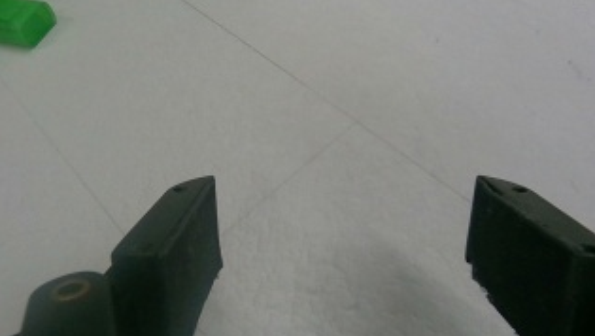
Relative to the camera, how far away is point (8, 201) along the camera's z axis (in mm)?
156

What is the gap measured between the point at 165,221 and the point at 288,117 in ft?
0.33

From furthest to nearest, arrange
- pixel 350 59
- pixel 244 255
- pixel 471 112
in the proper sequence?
pixel 350 59
pixel 471 112
pixel 244 255

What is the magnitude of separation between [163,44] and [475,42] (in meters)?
0.15

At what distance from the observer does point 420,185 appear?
0.15 meters

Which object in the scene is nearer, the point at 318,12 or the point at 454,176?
the point at 454,176

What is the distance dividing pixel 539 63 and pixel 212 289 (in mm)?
165

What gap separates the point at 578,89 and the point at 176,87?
0.17 m

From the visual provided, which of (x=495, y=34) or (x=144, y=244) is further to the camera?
(x=495, y=34)

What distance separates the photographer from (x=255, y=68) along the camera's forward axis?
0.610 feet

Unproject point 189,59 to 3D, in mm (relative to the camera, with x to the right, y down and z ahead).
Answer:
(-50, -50, 192)

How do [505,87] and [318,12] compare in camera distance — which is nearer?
[505,87]

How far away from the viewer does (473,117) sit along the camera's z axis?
16.4cm

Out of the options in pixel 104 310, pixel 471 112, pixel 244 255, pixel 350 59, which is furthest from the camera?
pixel 350 59

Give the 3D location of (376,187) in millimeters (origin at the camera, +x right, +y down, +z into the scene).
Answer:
(29, 7, 149)

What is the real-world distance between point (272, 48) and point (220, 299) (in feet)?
0.38

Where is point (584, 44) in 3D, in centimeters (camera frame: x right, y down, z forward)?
(13.0, -5.6, 18.3)

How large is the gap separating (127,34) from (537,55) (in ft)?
0.63

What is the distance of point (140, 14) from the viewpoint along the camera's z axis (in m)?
0.21

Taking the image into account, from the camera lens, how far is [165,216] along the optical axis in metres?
0.08

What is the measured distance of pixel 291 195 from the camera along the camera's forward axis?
0.15 meters

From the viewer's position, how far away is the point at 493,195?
0.09 metres

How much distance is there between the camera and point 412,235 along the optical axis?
138mm
